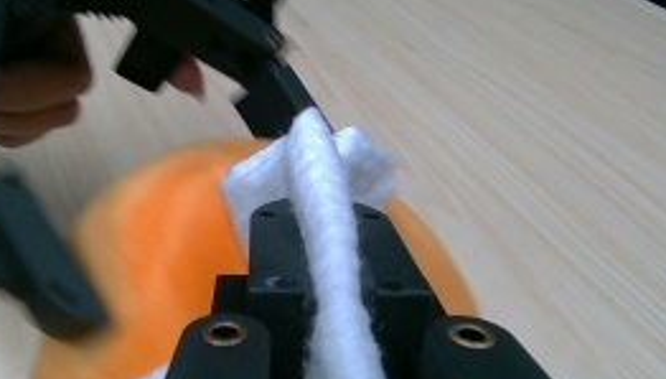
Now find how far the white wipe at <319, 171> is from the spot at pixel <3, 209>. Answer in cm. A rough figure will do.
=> 6 centimetres
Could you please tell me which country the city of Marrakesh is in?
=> Marrakesh is in Morocco.
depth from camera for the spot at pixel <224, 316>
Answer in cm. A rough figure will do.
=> 7 centimetres
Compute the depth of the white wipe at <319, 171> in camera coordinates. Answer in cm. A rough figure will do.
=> 10 centimetres
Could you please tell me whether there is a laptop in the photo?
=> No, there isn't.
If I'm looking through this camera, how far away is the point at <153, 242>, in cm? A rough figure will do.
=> 11 centimetres
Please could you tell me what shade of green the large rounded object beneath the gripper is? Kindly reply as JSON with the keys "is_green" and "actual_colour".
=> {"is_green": false, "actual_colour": "orange"}
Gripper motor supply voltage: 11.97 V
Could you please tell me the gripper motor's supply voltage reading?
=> 11.97 V
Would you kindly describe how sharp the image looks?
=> The image is rather soft, with noticeable blur in parts such as the background and the left side.
